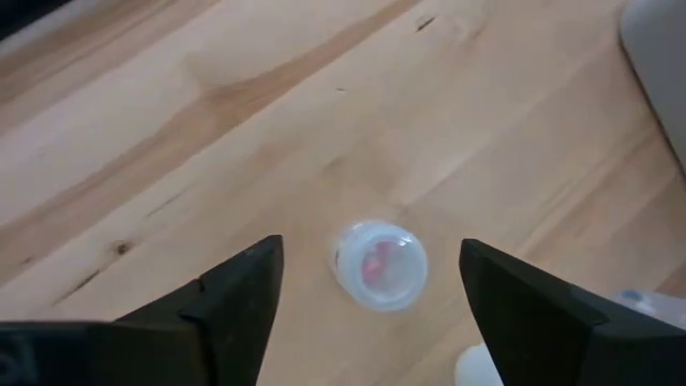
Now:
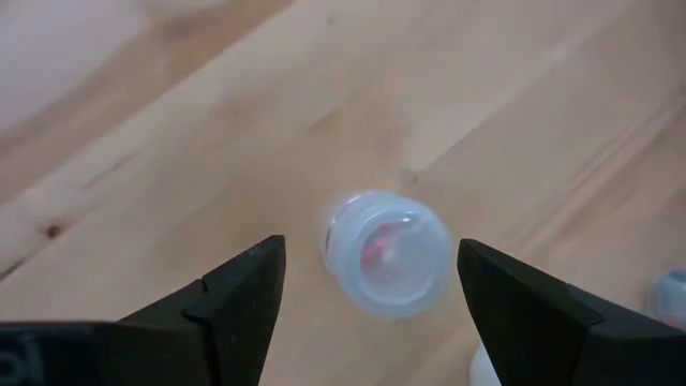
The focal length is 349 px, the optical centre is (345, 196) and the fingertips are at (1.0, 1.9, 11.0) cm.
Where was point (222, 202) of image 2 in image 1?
[252, 228]
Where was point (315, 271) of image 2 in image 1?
[326, 283]
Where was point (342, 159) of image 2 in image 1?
[348, 194]
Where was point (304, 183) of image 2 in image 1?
[318, 214]
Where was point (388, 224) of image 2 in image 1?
[382, 244]
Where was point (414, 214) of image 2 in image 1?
[402, 238]
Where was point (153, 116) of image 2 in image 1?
[202, 161]
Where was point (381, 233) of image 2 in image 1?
[376, 249]
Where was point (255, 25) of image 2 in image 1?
[284, 91]
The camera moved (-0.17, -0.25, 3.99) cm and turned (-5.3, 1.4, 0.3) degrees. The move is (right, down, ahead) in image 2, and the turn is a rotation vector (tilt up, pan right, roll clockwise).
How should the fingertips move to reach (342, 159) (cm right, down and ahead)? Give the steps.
Match in image 1: (348, 194)
Lens distortion: small
With the camera's turn undone = (348, 194) rotated by (5.3, -1.4, -0.3) degrees = (339, 162)
Shift in x = 339 − 342 = -3 px, too small to triangulate
Estimated depth ≈ 16.1 cm
Right of the camera = (x − centre x) × depth / focal length = (342 − 345) × 16.1 / 349 = -0.1 cm
Down from the camera = (y − centre y) × depth / focal length = (159 − 196) × 16.1 / 349 = -1.7 cm
Offset = (right, down, depth) − fingertips = (-0.1, -1.7, 16.1) − (1.0, 1.9, 11.0) = (-1.1, -3.6, 5.1) cm
Between the fingers? no
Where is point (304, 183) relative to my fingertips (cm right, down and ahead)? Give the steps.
Match in image 1: (318, 214)
Lens distortion: small
With the camera's turn undone = (318, 214) rotated by (5.3, -1.4, -0.3) degrees = (309, 182)
Shift in x = 309 − 304 = 5 px, too small to triangulate
Estimated depth ≈ 16.0 cm
Right of the camera = (x − centre x) × depth / focal length = (304 − 345) × 16.0 / 349 = -1.9 cm
Down from the camera = (y − centre y) × depth / focal length = (183 − 196) × 16.0 / 349 = -0.6 cm
Offset = (right, down, depth) − fingertips = (-1.9, -0.6, 16.0) − (1.0, 1.9, 11.0) = (-2.9, -2.5, 5.0) cm
Between the fingers? no
